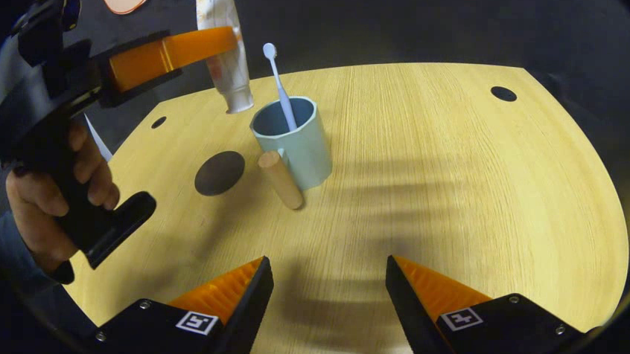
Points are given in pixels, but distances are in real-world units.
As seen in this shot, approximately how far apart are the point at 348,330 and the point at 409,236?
11.7 centimetres

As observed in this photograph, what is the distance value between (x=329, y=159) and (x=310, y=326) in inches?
8.18

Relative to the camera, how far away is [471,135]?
0.276 metres

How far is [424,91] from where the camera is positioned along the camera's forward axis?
37.0cm

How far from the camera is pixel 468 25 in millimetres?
308

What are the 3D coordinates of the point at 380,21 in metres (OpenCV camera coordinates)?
(0.126, -0.342, 0.357)

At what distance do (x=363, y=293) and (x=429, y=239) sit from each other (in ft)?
0.281

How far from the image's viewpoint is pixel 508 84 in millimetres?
327

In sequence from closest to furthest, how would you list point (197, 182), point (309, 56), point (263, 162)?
point (263, 162) < point (197, 182) < point (309, 56)

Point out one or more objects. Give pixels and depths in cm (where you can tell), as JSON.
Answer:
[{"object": "toothpaste tube", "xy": [233, 73]}, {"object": "wooden desktop", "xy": [440, 171], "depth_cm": 25.5}, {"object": "dark round coaster", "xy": [219, 173], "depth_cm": 34.3}, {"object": "pale blue cup", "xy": [294, 141], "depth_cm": 22.6}, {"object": "white toothbrush", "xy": [278, 82]}]

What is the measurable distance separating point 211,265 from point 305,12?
51.0 centimetres

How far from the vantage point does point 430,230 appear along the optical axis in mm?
212

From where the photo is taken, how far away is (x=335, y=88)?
0.435m

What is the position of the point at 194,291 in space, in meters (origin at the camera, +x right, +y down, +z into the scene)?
(-0.065, 0.072, 0.103)

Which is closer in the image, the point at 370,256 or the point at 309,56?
the point at 370,256

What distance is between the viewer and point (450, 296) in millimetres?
91

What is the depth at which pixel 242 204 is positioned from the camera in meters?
0.292

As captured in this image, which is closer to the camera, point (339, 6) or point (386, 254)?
point (386, 254)
